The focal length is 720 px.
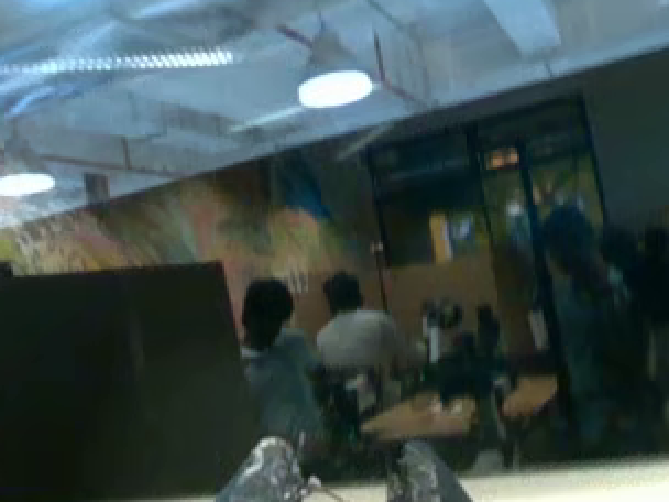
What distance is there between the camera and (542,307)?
82.8 centimetres

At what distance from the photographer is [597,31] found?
2.869 ft

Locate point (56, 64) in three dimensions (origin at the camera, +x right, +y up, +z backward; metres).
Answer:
(-0.505, 0.339, -1.288)

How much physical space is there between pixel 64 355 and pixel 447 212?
2.217 ft

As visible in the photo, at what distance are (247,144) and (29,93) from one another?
1.615 ft

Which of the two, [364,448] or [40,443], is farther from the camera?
[40,443]

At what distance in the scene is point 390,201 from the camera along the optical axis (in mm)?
955

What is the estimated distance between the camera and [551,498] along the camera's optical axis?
29.64 inches

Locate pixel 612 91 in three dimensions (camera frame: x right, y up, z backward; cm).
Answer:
(32.1, 18.4, -80.5)

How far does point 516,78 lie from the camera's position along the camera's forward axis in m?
0.91

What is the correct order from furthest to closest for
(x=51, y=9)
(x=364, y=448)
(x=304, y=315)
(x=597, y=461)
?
(x=51, y=9), (x=304, y=315), (x=364, y=448), (x=597, y=461)

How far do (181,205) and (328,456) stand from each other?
45.6 centimetres

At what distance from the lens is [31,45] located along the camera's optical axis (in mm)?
1309

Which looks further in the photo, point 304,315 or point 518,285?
point 304,315

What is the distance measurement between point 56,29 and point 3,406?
652 millimetres

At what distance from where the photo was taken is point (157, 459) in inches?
41.90

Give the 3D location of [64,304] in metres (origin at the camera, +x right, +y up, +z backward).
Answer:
(-0.443, -0.088, -1.190)

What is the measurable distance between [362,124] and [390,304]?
264 millimetres

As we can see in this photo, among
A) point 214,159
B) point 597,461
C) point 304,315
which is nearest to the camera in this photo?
point 597,461

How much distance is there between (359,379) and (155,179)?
19.79 inches

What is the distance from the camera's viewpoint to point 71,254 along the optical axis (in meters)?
1.22

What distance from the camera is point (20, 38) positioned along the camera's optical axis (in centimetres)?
129.4

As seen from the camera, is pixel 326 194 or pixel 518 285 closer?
pixel 518 285
